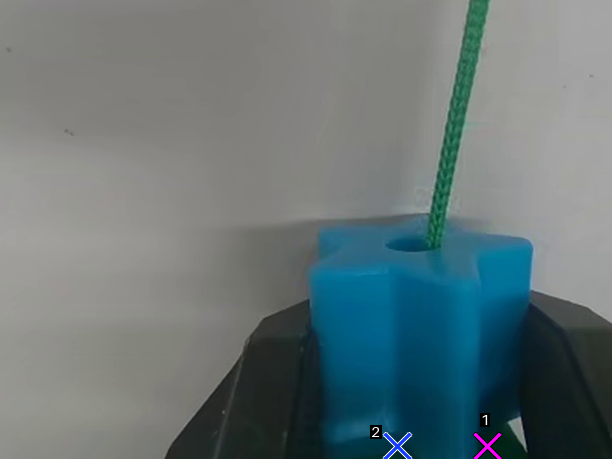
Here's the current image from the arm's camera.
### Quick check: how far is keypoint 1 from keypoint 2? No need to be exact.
13 millimeters

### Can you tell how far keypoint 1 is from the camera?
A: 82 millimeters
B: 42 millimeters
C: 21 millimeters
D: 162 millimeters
A

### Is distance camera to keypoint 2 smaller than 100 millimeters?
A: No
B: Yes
B

